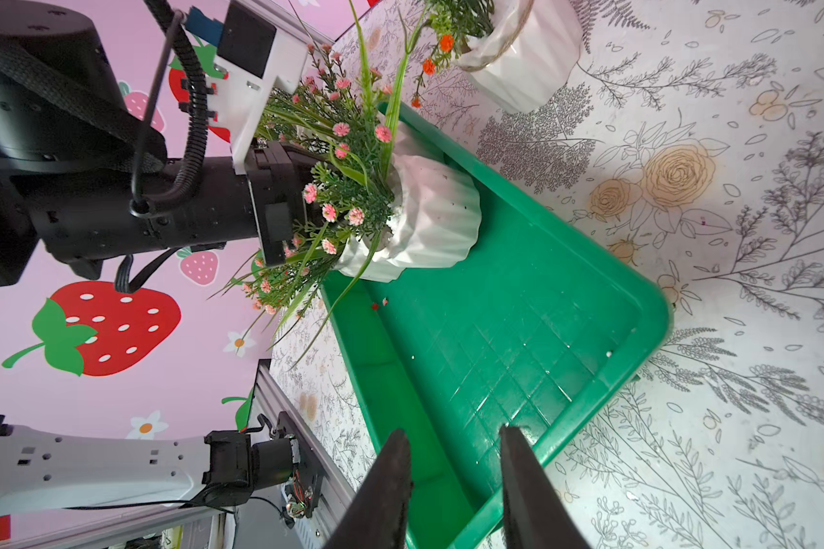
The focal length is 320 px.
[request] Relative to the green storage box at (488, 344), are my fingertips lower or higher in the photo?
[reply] Lower.
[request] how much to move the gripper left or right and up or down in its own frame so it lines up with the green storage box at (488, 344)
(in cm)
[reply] Right: 3.1cm, then down: 10.3cm.
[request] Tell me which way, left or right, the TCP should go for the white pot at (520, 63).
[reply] Right.
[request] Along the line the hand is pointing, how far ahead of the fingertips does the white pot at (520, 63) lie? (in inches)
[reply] 8.9in.
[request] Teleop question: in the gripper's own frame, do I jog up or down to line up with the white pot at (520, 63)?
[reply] Up.
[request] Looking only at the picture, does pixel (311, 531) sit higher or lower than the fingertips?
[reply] Lower.
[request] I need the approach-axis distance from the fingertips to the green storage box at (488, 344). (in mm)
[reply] 171mm.
